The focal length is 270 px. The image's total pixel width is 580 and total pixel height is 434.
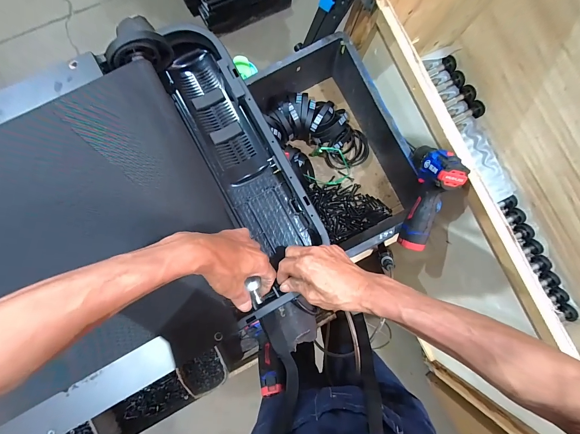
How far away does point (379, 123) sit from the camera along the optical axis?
65.5cm

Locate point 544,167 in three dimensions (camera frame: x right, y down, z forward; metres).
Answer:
(0.937, -0.183, 1.005)

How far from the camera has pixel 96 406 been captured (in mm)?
380

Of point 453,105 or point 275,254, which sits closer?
point 275,254

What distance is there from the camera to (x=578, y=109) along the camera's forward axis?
2.732ft

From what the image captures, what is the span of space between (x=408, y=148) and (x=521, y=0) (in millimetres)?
683

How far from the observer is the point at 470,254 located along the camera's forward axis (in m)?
0.660

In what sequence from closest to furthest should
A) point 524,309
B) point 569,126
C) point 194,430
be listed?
point 524,309
point 569,126
point 194,430

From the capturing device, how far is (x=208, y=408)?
1.311 m

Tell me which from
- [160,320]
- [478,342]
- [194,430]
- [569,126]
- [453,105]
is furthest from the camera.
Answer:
[194,430]

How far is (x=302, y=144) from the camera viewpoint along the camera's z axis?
0.782 meters

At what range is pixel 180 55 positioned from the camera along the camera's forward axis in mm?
475

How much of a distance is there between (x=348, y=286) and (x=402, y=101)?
0.527m

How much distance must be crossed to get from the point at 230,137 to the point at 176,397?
0.630m

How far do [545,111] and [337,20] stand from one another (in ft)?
2.700

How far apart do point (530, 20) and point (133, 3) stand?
173.1 centimetres

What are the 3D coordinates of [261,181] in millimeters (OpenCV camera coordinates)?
(-49, -60, 465)

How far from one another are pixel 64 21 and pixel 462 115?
192.3 centimetres

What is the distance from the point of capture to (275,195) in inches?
18.41

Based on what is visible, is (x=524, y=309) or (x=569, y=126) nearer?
(x=524, y=309)

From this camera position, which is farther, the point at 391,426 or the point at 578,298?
the point at 578,298

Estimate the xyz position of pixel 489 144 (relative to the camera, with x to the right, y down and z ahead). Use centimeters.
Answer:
(80.9, -29.3, 110.6)

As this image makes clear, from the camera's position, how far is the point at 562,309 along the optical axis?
1.080m
